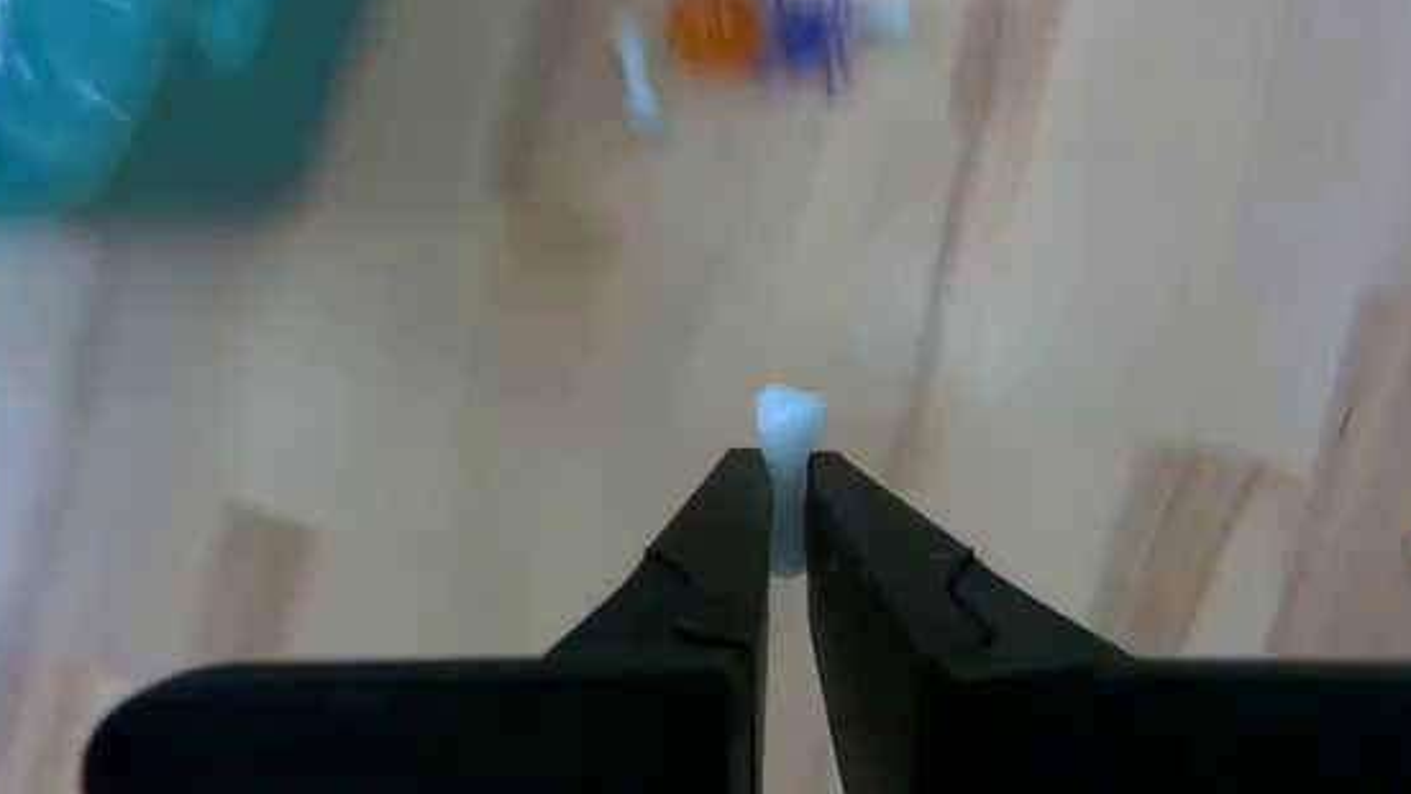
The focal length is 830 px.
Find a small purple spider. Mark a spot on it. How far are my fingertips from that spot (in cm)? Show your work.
Where the fingertips would meet: at (788, 488), depth ≈ 11.0 cm
Small purple spider: at (810, 19), depth ≈ 20.8 cm
Ahead = object depth - fingertip depth = 20.8 - 11.0 = 9.8 cm
Right of the fingertips ≈ 1.5 cm
Down from the fingertips ≈ -10.0 cm
Straight-line distance = sqrt(ahead^2 + right^2 + down^2) = sqrt(9.8^2 + 1.5^2 + (-10.0)^2) = 14.1 cm
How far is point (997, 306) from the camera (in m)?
0.207
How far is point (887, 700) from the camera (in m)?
0.067
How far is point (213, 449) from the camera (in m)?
0.215
